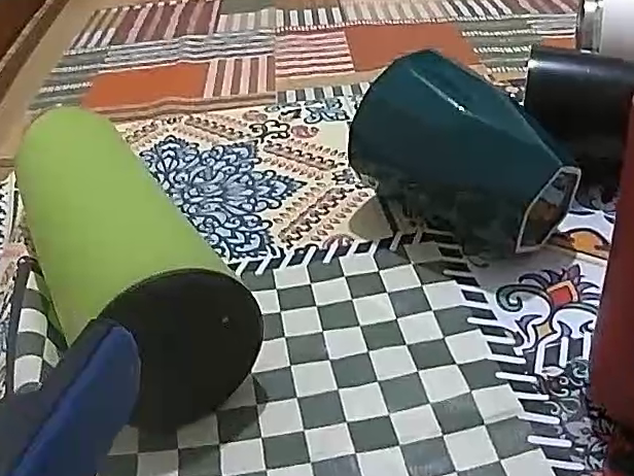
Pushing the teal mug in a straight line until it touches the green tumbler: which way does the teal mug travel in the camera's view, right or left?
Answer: left
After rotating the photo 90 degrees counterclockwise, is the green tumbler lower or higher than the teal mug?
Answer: lower
